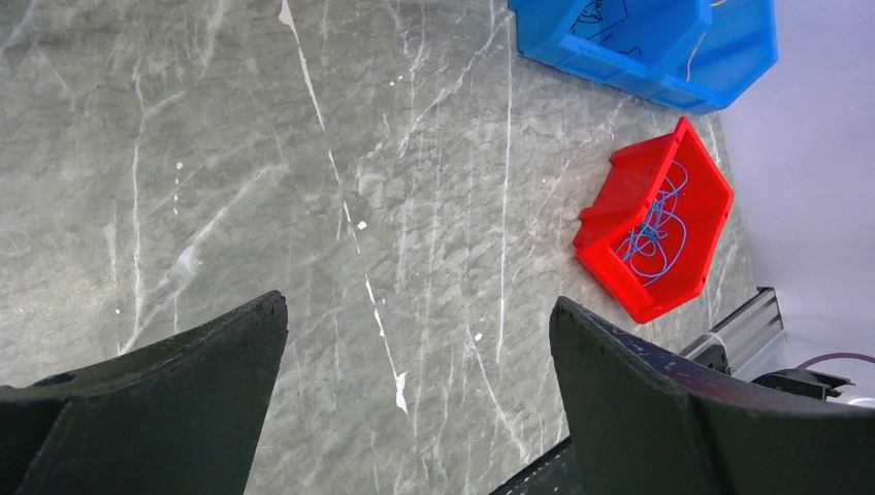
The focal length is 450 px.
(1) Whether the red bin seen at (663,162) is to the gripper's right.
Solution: yes
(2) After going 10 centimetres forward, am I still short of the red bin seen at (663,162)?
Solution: yes
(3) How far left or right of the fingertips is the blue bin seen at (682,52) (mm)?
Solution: right 249 millimetres
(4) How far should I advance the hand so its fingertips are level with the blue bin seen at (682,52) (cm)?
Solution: 35.4 centimetres
